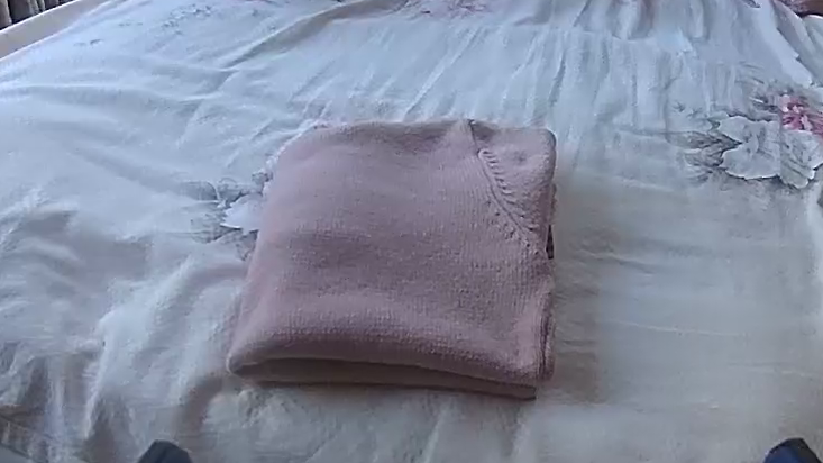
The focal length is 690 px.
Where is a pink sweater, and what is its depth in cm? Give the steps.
Position in the image: (403, 239)
Opposite edges: (256, 243), (549, 262)
Size in the image = sqrt((549 - 256)^2 + (262 - 243)^2) = 294 px
Real size ≈ 20.8 cm
Depth = focal length * real size / size in the image = 690 * 20.8 / 294 = 48.8 cm
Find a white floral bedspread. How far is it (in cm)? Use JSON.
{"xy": [796, 239], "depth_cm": 58.6}
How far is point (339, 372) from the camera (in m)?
0.441
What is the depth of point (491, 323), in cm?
44.8
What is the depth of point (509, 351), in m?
0.436
